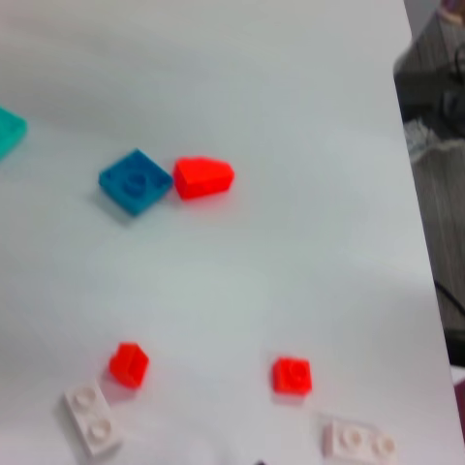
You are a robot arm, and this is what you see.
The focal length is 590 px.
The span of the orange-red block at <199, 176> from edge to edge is 2.3 cm.
